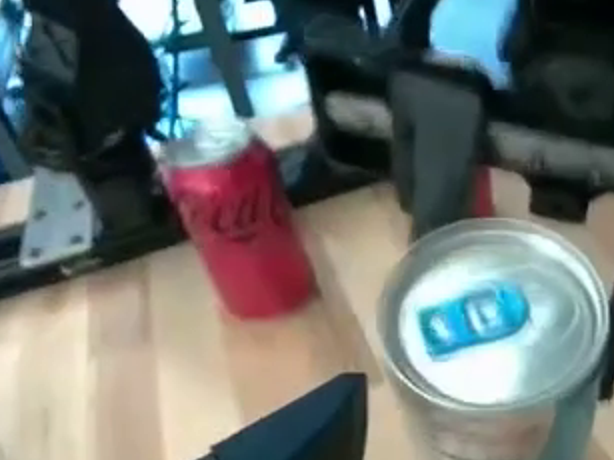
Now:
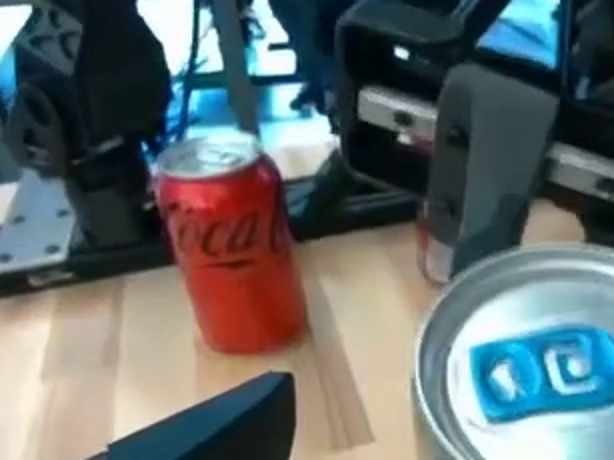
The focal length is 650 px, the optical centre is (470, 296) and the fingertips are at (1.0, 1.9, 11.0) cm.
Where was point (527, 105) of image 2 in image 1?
[455, 101]
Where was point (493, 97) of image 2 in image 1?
[427, 97]
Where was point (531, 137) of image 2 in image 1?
[463, 127]
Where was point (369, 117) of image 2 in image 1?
[335, 116]
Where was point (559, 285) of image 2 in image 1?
[474, 253]
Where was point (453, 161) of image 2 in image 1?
[404, 153]
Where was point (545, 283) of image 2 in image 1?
[464, 253]
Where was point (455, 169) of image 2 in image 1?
[406, 160]
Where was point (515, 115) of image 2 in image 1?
[447, 110]
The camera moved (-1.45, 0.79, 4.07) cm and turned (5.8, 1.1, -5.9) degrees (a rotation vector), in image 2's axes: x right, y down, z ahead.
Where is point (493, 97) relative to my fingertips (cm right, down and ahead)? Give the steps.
Same point in image 1: (427, 97)
Lens distortion: small
Without the rotation = (427, 97) rotated by (-5.8, -1.1, 5.9) degrees = (433, 163)
Shift in y = 163 - 97 = 66 px
Pixels from centre = 163 - 296 = -133 px
Depth = (focal length * move down - pixels from centre * move ahead) / shift = (650 * 0.79 - (-133) * 4.07) / 66 = (513.5 - (-541.31)) / 66 = 1054.81 / 66 = 16.0 cm
Right of the camera = (x - centre x) * depth / focal length = (493 - 470) * 16.0 / 650 = 0.6 cm
Down from the camera = (y - centre y) * depth / focal length = (97 - 296) * 16.0 / 650 = -4.9 cm
From the fingertips = (right, down, depth) - fingertips = (0.6, -4.9, 16.0) - (1.0, 1.9, 11.0) = (-0.4, -6.8, 5.0) cm
Between the fingers? no
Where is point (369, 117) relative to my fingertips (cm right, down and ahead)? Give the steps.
Same point in image 1: (335, 116)
Lens distortion: small
Without the rotation = (335, 116) rotated by (-5.8, -1.1, 5.9) degrees = (341, 171)
Shift in y = 171 - 117 = 54 px
Pixels from centre = 171 - 296 = -125 px
Depth = (focal length * move down - pixels from centre * move ahead) / shift = (650 * 0.79 - (-125) * 4.07) / 54 = (513.5 - (-508.75)) / 54 = 1022.25 / 54 = 18.9 cm
Right of the camera = (x - centre x) * depth / focal length = (369 - 470) * 18.9 / 650 = -2.9 cm
Down from the camera = (y - centre y) * depth / focal length = (117 - 296) * 18.9 / 650 = -5.2 cm
From the fingertips = (right, down, depth) - fingertips = (-2.9, -5.2, 18.9) - (1.0, 1.9, 11.0) = (-3.9, -7.1, 7.9) cm
Between the fingers? no
